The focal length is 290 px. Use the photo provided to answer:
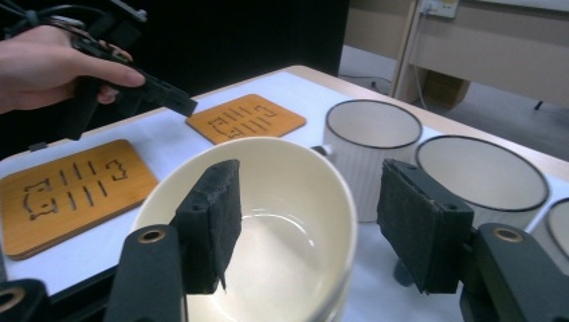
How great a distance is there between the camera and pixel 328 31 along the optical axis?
4.918 ft

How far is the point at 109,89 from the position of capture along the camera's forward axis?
12.84 inches

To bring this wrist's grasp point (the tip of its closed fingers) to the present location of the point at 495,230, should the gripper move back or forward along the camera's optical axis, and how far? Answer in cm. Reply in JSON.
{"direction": "back", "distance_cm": 4.6}

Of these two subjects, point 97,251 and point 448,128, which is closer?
point 97,251

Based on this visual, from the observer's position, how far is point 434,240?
0.236 feet

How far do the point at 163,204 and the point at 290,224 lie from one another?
0.279 feet

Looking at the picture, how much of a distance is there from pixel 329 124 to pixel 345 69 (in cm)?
240.3

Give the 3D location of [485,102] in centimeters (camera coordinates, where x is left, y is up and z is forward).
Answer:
(-140.4, 41.4, 202.6)

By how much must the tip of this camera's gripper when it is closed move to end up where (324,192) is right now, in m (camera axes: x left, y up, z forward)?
(-0.015, -0.012, 0.063)

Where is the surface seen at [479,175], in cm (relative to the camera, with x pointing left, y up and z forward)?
(-16.5, -1.1, 24.4)

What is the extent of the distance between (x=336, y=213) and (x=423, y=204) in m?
0.09

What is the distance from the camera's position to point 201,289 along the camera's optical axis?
76mm

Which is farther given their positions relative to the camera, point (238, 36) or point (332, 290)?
point (238, 36)

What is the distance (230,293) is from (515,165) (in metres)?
0.23

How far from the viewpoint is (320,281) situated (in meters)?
0.17

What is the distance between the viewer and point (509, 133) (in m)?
1.71

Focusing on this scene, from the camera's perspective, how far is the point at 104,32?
0.31 metres

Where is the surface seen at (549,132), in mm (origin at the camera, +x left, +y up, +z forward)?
(-1581, 176, 1727)

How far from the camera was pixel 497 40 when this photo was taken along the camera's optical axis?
131.6 centimetres

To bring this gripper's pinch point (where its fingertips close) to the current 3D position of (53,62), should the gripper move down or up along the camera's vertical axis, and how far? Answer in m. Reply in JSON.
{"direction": "up", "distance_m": 0.100}

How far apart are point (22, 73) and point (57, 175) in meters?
0.13

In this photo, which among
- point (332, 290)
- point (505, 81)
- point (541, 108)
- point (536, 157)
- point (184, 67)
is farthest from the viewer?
point (541, 108)

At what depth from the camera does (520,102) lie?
2.02 meters

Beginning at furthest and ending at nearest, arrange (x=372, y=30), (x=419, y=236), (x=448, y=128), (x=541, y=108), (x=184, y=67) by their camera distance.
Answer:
(x=541, y=108) → (x=372, y=30) → (x=184, y=67) → (x=448, y=128) → (x=419, y=236)

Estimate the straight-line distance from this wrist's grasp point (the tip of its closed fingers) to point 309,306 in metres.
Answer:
0.09

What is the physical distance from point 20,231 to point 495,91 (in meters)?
2.69
